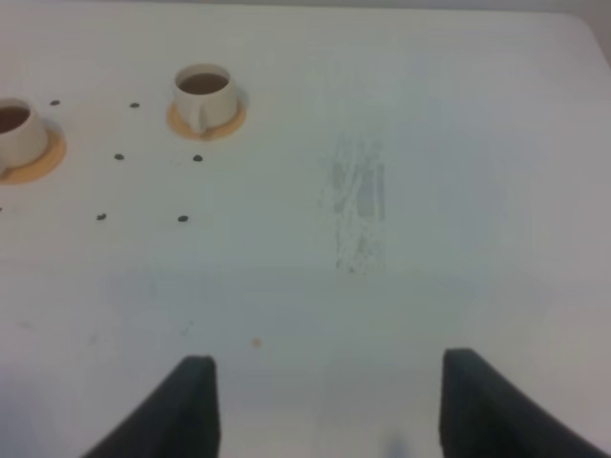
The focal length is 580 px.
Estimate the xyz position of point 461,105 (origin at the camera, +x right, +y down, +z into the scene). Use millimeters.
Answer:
(149, -121, 565)

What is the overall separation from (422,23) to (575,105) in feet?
0.65

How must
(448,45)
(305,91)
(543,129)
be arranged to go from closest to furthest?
1. (543,129)
2. (305,91)
3. (448,45)

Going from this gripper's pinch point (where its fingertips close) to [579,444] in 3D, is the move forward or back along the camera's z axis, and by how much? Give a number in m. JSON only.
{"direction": "back", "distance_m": 0.038}

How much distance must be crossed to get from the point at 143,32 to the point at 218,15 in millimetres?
87

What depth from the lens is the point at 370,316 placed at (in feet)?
1.33

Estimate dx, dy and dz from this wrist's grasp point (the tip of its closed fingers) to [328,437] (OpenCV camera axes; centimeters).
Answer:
(1.0, 9.4, 23.0)

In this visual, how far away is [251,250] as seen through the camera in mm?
447

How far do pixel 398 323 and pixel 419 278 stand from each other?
44 millimetres

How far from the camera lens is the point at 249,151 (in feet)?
1.72

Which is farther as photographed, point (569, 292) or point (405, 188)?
point (405, 188)

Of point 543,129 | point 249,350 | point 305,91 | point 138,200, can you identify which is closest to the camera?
point 249,350

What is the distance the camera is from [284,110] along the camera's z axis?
1.844 ft

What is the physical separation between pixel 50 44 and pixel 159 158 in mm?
237

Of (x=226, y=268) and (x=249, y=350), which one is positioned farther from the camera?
(x=226, y=268)

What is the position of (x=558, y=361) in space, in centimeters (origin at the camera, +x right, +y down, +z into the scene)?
(16.4, 8.6, 38.4)

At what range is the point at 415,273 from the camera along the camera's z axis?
43.1 cm

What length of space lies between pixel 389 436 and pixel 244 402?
9.1cm

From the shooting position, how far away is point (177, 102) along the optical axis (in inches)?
20.60

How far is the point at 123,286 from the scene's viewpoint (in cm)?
42.6

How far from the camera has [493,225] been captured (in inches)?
18.22

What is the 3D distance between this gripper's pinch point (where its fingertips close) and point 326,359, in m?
0.27

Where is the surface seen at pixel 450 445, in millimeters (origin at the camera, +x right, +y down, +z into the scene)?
(27, 41, 112)

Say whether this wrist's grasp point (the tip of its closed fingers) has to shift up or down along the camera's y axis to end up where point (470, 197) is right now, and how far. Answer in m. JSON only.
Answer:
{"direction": "up", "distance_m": 0.056}

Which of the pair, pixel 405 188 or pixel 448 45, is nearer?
pixel 405 188

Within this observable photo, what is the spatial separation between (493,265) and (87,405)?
296 millimetres

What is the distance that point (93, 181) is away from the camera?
1.635 ft
